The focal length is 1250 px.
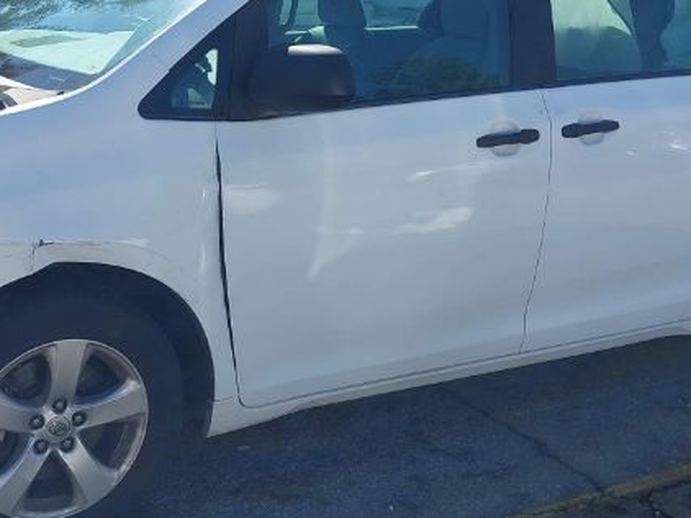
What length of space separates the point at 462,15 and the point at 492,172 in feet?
1.81

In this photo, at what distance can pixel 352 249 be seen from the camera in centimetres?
383

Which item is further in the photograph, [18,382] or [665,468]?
[665,468]

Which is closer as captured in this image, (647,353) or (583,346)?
(583,346)

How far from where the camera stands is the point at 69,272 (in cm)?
343

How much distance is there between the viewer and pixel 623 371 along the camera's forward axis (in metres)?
5.38

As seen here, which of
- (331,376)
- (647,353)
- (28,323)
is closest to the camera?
(28,323)

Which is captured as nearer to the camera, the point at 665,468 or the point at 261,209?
the point at 261,209

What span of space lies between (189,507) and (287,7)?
1.57 metres

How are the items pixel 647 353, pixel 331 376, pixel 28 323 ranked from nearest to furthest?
pixel 28 323 < pixel 331 376 < pixel 647 353

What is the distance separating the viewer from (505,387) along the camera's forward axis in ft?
16.7

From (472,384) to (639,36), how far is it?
5.00ft

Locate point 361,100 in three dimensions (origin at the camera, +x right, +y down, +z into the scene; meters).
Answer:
(0.05, -0.49, 3.85)

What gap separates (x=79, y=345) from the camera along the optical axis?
342cm

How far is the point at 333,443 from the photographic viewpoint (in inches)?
175

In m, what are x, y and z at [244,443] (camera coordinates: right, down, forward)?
(-0.35, 0.64, 4.39)

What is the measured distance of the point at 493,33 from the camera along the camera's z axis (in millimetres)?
4176

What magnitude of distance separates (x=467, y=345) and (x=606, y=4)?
1.33 metres

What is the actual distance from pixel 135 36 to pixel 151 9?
164mm

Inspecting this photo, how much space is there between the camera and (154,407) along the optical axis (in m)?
3.61

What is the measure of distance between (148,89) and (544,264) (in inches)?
61.9

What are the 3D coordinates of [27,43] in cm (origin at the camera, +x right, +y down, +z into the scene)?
(-103, -69, 397)

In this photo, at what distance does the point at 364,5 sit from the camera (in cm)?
401
